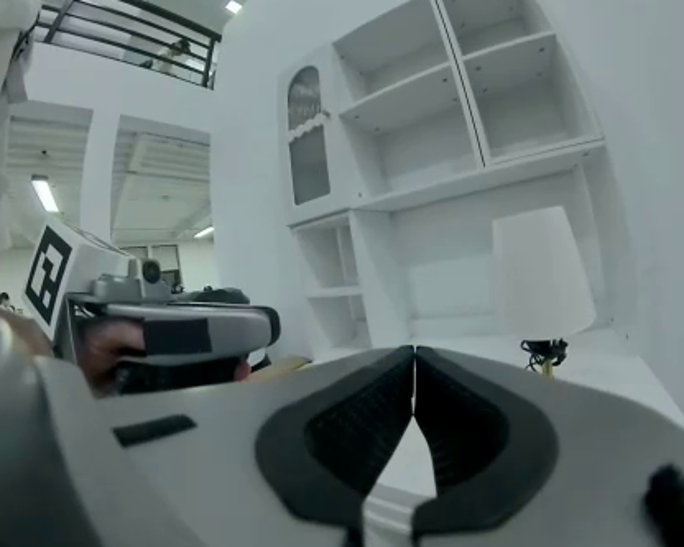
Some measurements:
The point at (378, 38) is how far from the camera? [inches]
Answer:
26.5
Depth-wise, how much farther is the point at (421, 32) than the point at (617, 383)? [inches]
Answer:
12.2
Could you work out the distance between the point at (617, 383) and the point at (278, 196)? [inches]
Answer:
59.9
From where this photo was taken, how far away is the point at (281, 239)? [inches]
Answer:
53.8
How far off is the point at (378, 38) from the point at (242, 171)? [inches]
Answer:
48.5
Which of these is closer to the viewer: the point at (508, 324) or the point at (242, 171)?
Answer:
point at (508, 324)
